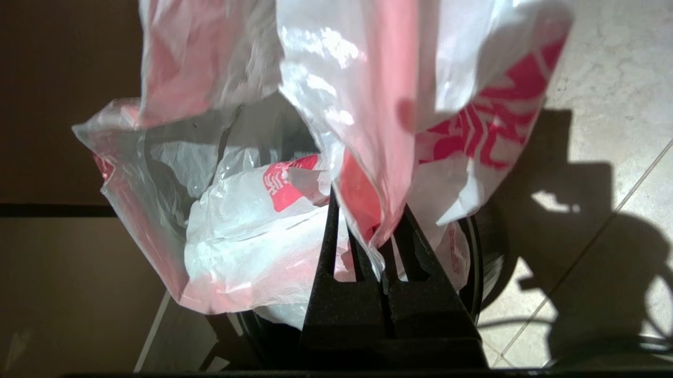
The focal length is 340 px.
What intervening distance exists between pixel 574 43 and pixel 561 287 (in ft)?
0.976

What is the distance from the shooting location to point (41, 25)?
1.799ft

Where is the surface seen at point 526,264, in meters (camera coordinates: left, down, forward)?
(-0.244, 0.093, 0.427)

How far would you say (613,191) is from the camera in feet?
1.241

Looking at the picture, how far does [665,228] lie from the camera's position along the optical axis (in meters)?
0.350

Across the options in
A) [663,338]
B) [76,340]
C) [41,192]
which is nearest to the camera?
[663,338]

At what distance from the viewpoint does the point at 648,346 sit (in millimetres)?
352

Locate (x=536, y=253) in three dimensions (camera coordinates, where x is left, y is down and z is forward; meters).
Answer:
(-0.253, 0.077, 0.421)

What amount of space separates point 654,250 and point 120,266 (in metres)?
0.931

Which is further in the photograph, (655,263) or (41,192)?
(41,192)

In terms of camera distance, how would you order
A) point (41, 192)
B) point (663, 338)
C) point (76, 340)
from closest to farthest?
1. point (663, 338)
2. point (41, 192)
3. point (76, 340)

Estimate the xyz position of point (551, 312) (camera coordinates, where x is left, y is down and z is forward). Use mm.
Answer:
(-264, 146, 407)

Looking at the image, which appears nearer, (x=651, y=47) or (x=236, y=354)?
(x=651, y=47)

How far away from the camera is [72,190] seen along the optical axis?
1.919 feet

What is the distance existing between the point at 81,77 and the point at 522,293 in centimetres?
79.9

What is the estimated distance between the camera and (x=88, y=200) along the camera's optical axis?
0.610 metres

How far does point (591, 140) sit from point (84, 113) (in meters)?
0.821

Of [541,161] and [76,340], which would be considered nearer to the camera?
[541,161]

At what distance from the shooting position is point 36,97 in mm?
569

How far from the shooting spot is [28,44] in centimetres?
54.7

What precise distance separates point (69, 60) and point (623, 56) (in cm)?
82.3

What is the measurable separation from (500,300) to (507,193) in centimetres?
14.0

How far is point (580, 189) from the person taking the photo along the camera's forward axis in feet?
1.304
